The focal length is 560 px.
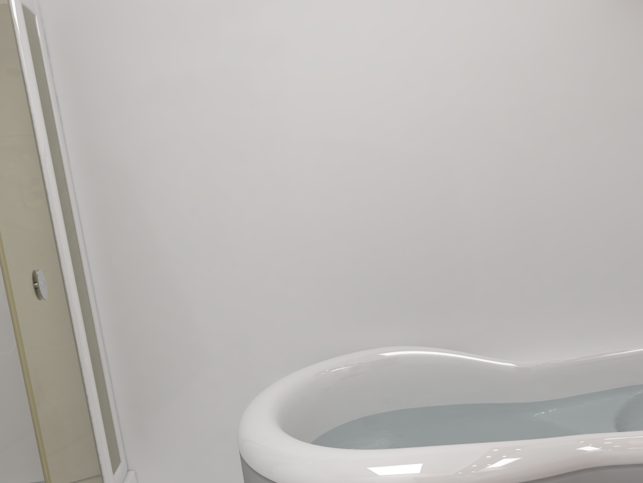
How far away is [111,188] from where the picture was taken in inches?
90.1

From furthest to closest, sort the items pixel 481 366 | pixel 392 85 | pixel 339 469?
pixel 392 85
pixel 481 366
pixel 339 469

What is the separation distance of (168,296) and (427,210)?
1.12m

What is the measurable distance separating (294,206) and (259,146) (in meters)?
0.28

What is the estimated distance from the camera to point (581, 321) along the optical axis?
221 centimetres

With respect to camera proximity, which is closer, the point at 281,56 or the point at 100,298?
the point at 281,56

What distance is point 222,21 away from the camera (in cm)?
220

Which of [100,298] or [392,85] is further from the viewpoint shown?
[100,298]

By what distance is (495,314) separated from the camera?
2.23m

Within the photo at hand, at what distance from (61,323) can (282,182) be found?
38.4 inches

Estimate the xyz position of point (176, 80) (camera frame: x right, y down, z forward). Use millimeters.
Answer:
(-580, -645, 2230)

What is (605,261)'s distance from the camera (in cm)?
218

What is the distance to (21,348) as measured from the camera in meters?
1.83

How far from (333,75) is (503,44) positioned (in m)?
0.66

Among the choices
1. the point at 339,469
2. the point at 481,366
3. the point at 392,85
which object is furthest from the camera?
the point at 392,85

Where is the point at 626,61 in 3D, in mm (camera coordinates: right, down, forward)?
(1153, -681, 2106)

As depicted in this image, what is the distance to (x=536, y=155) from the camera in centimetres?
216

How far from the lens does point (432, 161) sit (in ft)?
7.19

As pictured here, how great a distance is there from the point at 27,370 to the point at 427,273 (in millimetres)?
1478

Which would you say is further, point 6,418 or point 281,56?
point 6,418

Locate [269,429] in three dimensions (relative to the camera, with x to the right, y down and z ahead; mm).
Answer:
(-144, 523, 1548)

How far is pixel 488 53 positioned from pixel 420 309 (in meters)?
1.03

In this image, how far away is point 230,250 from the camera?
2.28 m
